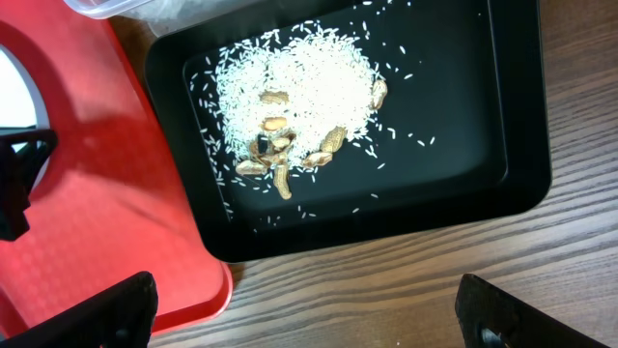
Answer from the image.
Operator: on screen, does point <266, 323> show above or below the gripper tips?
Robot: below
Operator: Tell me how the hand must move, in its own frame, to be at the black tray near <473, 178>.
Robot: 13.8 cm to the right; 4.0 cm down; 16.3 cm forward
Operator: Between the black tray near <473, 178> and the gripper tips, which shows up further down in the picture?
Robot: the gripper tips
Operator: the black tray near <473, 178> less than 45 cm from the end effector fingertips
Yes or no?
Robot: yes
